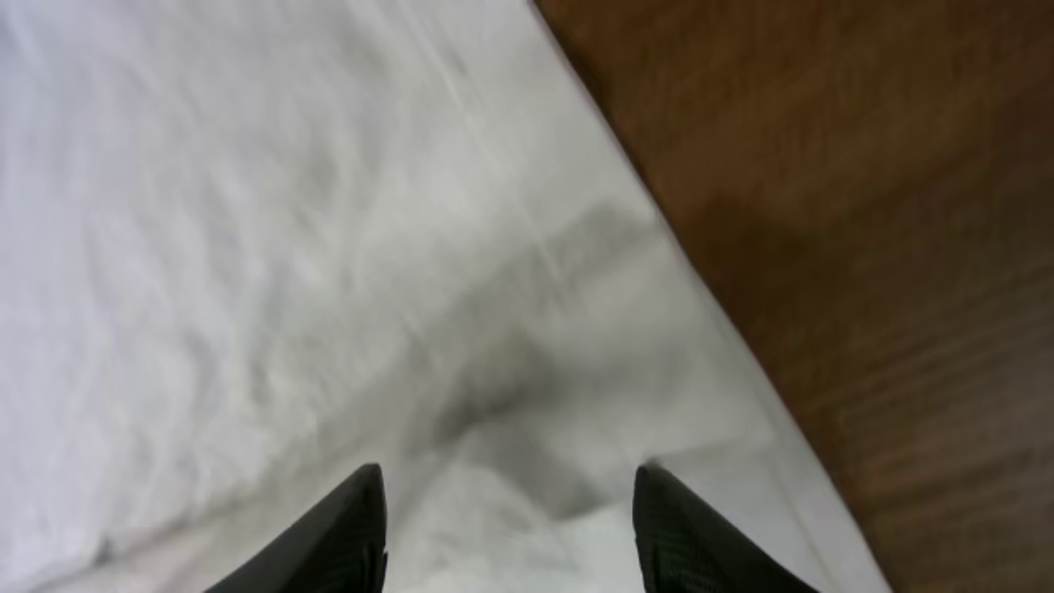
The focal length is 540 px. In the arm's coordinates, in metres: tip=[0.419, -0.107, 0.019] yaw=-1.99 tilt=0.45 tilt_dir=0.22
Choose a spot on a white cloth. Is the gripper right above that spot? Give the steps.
White cloth: at (346, 270)
Going straight down, the gripper lands at: (556, 438)
Error right in the image ~ -0.054 m
Error up in the image ~ 0.037 m
Image right, in the arm's axes = (cos(yaw), sin(yaw)) = (cos(-1.99), sin(-1.99)) = (-0.407, -0.913)
Image up, in the arm's axes = (-sin(yaw), cos(yaw)) = (0.913, -0.407)
Move = error right * image right + error up * image up = -0.054 * (-0.407, -0.913) + 0.037 * (0.913, -0.407) = (0.056, 0.034) m
Target = tip + move = (0.419, -0.107) + (0.056, 0.034) = (0.475, -0.073) m
Distance to move = sqrt(0.056**2 + 0.034**2) = 0.066 m
Lined up (within 0.02 m)? 0.066 >= 0.02, so no
